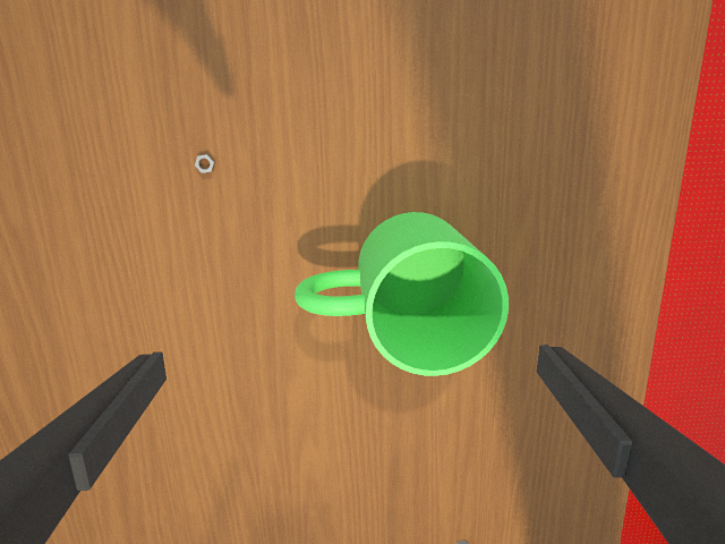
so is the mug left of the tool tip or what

No

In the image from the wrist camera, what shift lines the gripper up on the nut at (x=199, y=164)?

0.087 metres to the left / 0.034 metres up

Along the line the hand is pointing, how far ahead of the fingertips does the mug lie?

0.173 metres

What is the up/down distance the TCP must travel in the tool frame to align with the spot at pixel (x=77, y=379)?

0.104 metres down

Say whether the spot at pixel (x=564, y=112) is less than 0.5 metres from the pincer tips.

Yes

